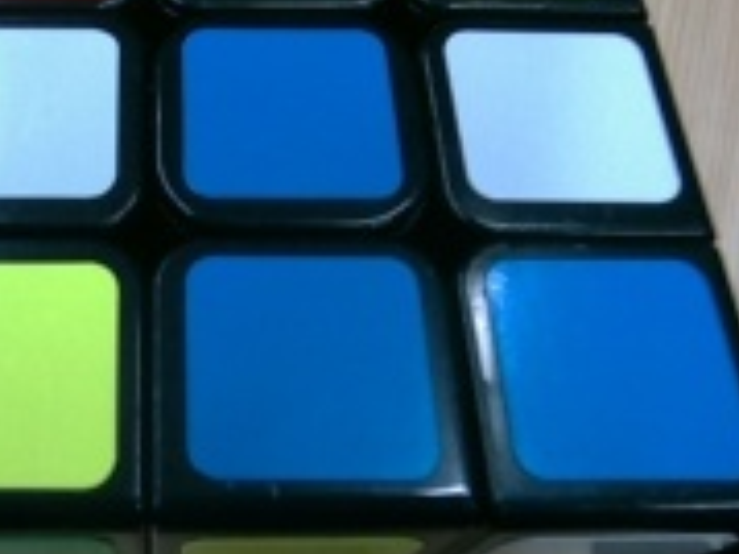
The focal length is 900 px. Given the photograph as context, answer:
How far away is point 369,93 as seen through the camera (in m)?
0.073

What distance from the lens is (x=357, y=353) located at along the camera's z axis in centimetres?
6.3

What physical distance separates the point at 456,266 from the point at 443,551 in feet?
0.068

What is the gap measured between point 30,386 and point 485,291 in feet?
0.107

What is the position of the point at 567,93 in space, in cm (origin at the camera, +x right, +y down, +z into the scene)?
(1.5, -1.4, 7.6)

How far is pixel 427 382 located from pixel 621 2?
0.039m

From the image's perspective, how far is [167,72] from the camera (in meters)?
0.070

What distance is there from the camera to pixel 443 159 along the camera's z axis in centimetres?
7.1

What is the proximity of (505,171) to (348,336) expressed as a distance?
1.9 cm

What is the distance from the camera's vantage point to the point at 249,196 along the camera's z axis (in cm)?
6.7

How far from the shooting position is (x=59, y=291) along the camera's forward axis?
0.060m

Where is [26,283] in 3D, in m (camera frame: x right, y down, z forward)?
(-0.024, 0.000, 0.060)

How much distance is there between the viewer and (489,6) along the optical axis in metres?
0.078

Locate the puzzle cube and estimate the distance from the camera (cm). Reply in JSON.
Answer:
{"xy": [295, 192], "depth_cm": 6.8}

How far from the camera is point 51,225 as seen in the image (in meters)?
0.063
